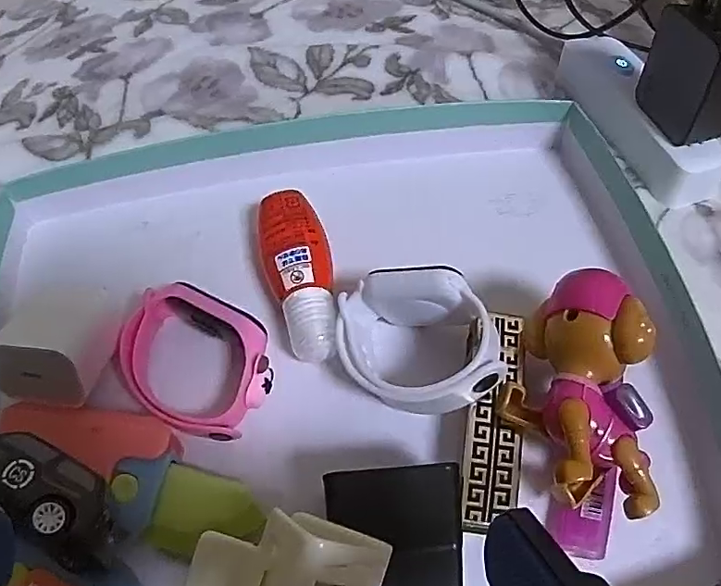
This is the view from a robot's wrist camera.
The picture puts the spot at 257,444 at a depth of 19.5 centimetres.
Of the spot at 200,561 and the spot at 227,160, nearest the camera position is the spot at 200,561.
Measured in 3D, the distance from the spot at 200,561 to the spot at 580,291 is 14.6 centimetres.
Looking at the spot at 51,228 and the spot at 241,423, the one further back is the spot at 51,228.
The spot at 227,160 lies at a distance from the spot at 416,257 of about 9.8 centimetres.
Seen from the camera, the spot at 416,257 lies at a depth of 24.3 centimetres.
